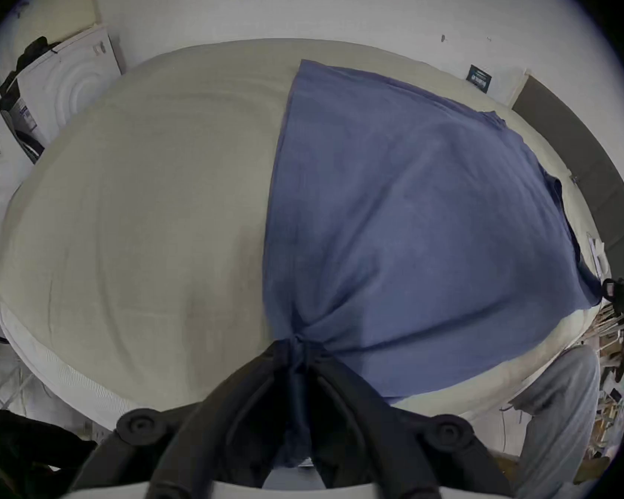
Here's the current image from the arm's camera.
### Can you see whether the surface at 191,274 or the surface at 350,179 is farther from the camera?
the surface at 350,179

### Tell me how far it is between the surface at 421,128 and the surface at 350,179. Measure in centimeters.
15.7 centimeters

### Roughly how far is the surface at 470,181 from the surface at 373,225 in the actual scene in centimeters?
15.7 centimeters

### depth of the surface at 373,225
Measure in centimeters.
15.7 centimeters

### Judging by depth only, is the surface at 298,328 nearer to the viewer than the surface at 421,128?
yes

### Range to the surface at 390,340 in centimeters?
13.8 centimeters

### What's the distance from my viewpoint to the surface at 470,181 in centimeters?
19.4 centimeters

